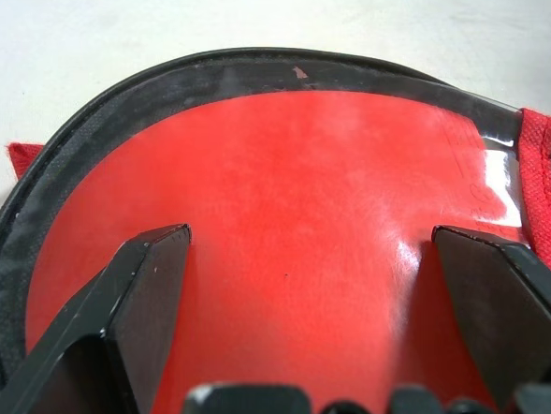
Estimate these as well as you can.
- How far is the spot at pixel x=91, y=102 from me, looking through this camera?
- It's roughly 13.4cm from the lens.
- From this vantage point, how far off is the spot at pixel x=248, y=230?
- Looks like 11.0cm.
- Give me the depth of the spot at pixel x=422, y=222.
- Close to 11.1cm.
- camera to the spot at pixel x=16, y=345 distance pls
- The depth is 8.9cm.
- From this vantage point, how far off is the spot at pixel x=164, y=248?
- Estimated at 8.5cm.
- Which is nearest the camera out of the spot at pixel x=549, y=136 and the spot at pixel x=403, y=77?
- It's the spot at pixel x=549, y=136.
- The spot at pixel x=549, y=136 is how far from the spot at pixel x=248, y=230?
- 10.6cm or so.
